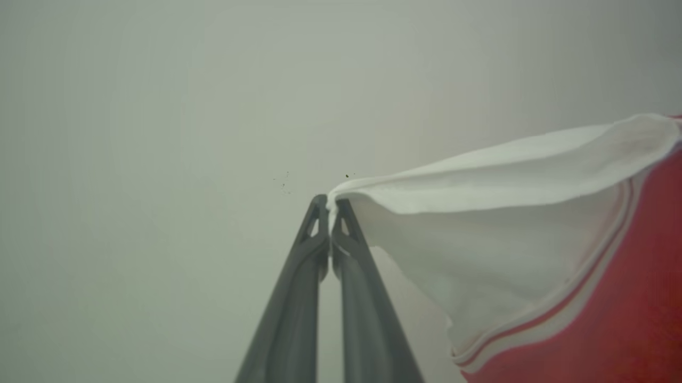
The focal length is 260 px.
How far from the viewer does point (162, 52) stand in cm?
33.9

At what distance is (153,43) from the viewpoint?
0.335 metres

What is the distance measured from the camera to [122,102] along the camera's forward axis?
0.333 metres

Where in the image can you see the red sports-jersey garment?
[628,297]

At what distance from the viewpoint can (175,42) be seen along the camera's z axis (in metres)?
0.340

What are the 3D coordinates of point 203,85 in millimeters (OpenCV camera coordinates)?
(-185, -131, 351)

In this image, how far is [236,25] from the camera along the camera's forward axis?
1.162ft

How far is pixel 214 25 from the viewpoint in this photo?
34.9cm

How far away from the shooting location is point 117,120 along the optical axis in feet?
1.094

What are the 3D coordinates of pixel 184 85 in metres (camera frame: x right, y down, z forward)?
(-0.209, -0.130, 0.346)

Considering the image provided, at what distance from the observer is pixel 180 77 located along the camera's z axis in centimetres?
34.5
